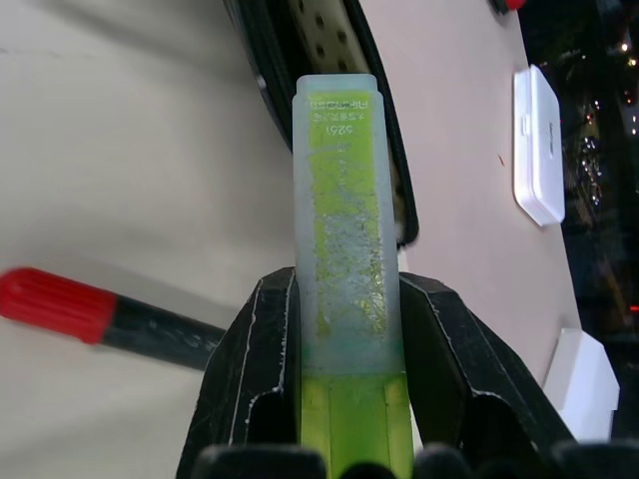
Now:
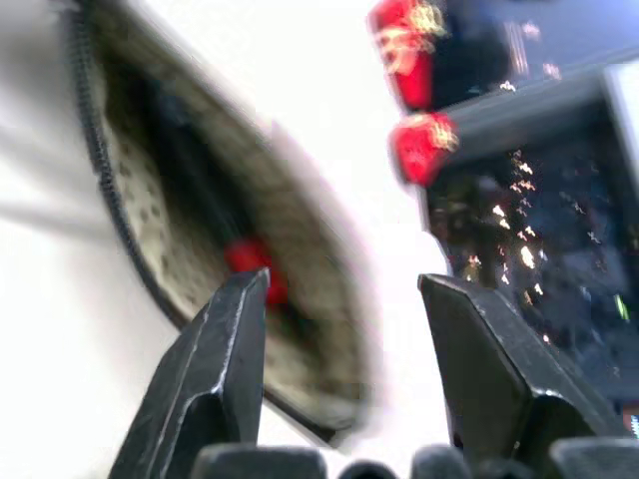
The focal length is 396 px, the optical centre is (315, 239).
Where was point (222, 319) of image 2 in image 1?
on the gripper
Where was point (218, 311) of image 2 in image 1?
on the gripper
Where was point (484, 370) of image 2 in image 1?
on the gripper
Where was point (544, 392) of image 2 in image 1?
on the gripper
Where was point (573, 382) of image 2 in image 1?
on the gripper
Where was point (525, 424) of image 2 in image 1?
on the gripper
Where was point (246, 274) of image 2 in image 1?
on the gripper
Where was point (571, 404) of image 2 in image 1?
on the gripper
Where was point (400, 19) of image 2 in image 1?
out of view
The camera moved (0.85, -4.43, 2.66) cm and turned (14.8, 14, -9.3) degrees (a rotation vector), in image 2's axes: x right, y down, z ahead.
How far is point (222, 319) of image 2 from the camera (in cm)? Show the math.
Same point in image 1: it moves with the camera, so can't triangulate
Depth ≈ 7.2 cm
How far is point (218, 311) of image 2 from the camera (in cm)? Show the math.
Same point in image 1: it moves with the camera, so can't triangulate
Depth ≈ 7.4 cm
